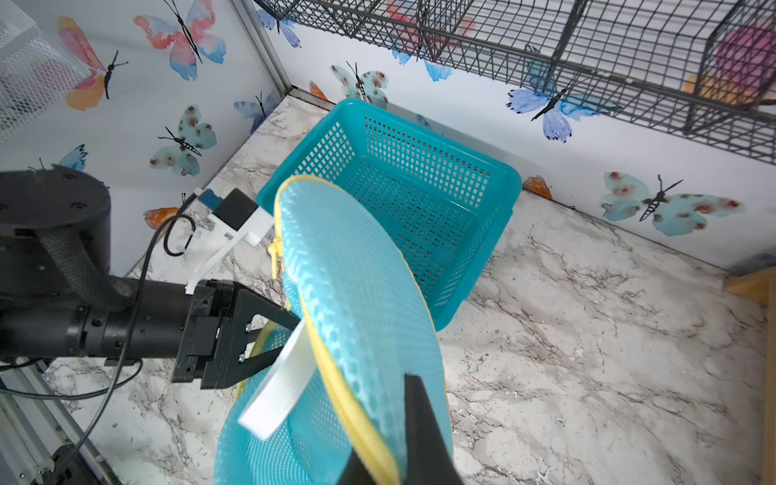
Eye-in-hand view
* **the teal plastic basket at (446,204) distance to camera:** 50.9 cm
